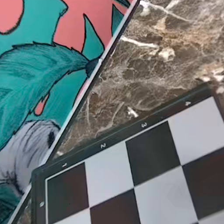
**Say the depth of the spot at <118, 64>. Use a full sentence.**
Measured from the camera, the spot at <118, 64> is 27.9 cm away.

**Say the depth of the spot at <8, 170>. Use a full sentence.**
Measured from the camera, the spot at <8, 170> is 31.4 cm away.

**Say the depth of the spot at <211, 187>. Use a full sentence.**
Measured from the camera, the spot at <211, 187> is 15.0 cm away.

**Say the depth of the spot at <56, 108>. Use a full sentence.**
Measured from the camera, the spot at <56, 108> is 34.0 cm away.

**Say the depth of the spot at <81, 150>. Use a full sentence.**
Measured from the camera, the spot at <81, 150> is 21.4 cm away.

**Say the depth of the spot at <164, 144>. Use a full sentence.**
Measured from the camera, the spot at <164, 144> is 17.9 cm away.

